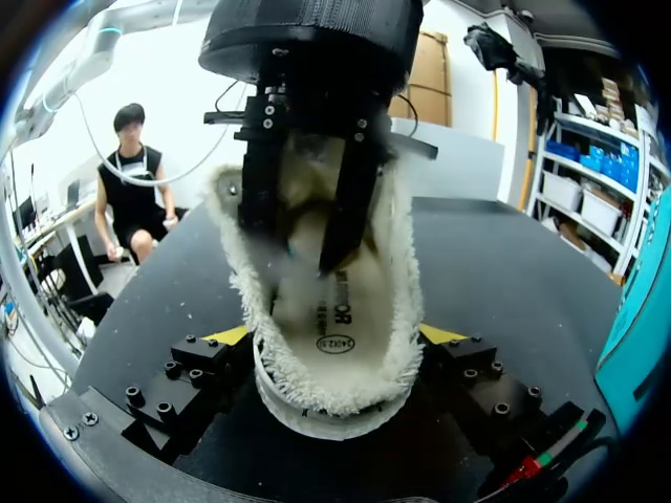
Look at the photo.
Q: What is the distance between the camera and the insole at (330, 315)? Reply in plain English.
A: Its depth is about 4.5 in.
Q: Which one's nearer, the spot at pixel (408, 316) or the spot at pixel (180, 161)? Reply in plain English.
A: It looks like the spot at pixel (408, 316) is nearer.
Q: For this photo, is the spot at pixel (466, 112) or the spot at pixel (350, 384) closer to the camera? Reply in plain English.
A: Looks like the spot at pixel (350, 384).
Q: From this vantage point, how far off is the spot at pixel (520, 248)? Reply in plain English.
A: Looks like 8.7 in.
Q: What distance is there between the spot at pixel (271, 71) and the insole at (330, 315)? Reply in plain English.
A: Just about 4.8 in.
